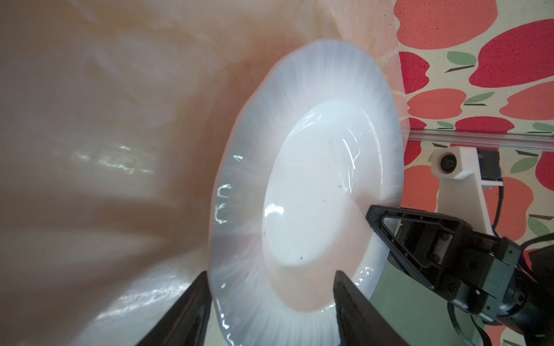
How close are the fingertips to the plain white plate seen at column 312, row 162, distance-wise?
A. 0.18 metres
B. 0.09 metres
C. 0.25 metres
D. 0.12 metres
B.
